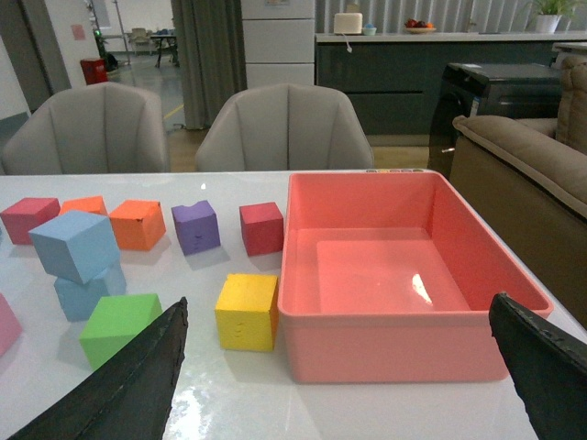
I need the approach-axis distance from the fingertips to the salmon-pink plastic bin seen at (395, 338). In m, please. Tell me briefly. Roughly 0.159 m ahead of the tips.
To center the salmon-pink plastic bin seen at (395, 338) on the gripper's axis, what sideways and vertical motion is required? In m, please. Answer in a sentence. Move the gripper 0.084 m to the right and 0.186 m down.
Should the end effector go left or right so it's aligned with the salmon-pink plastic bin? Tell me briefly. Right for the salmon-pink plastic bin.
